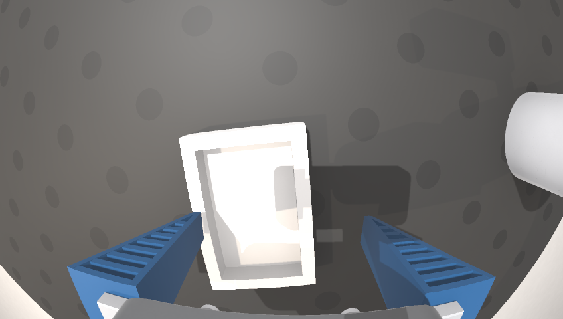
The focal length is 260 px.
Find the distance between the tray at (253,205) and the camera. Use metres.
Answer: 0.142 m
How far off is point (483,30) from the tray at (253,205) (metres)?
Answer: 0.190 m
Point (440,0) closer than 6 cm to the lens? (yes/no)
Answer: No
